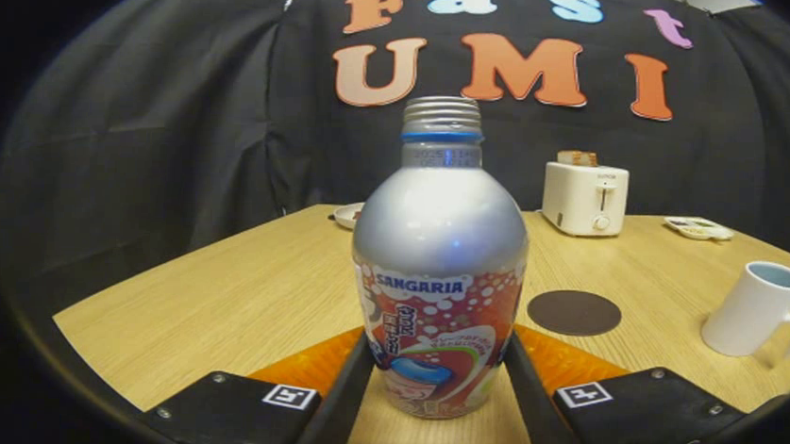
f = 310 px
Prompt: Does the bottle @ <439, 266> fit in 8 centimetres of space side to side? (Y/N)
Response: Y

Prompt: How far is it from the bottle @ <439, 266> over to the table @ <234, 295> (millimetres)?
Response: 299 millimetres

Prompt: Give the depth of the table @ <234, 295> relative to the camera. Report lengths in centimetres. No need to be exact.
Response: 29 centimetres

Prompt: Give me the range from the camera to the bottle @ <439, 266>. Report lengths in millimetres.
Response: 97 millimetres

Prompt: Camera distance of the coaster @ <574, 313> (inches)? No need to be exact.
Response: 10 inches

